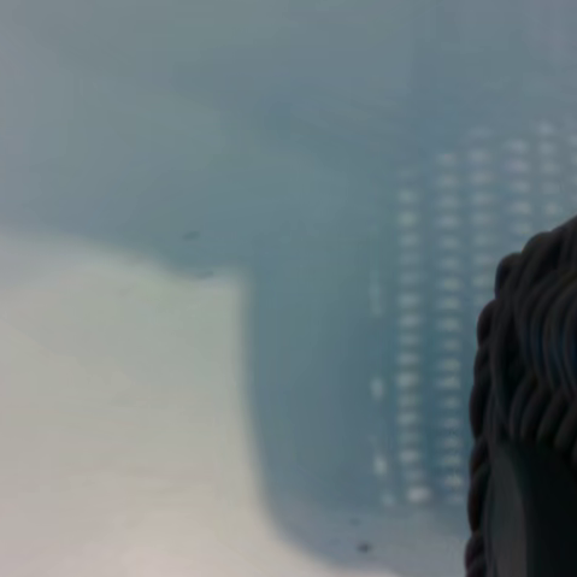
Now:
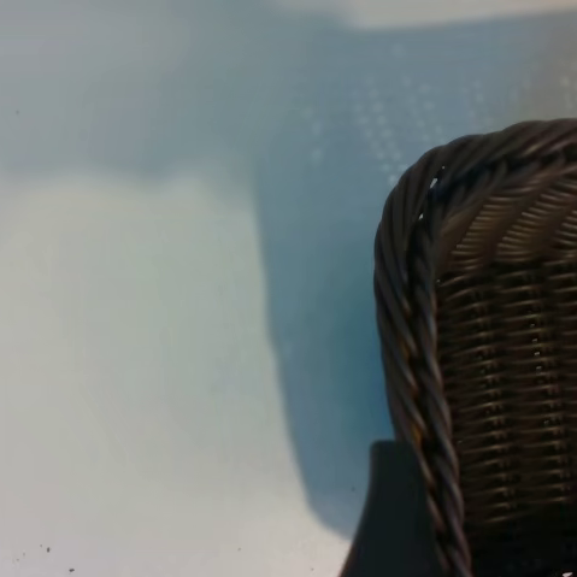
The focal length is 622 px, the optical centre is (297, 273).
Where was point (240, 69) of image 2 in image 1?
out of view
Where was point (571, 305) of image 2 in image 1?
out of view
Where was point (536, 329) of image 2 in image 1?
out of view
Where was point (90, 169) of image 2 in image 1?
out of view
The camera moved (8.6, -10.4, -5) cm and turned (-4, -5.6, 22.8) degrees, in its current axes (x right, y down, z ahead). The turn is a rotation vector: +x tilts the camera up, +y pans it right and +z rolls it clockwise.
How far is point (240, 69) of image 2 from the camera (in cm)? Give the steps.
In image 1: out of view, so can't triangulate
Estimated depth: about 33.0 cm
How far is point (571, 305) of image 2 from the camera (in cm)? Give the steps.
In image 1: out of view, so can't triangulate
Estimated depth: about 31.6 cm
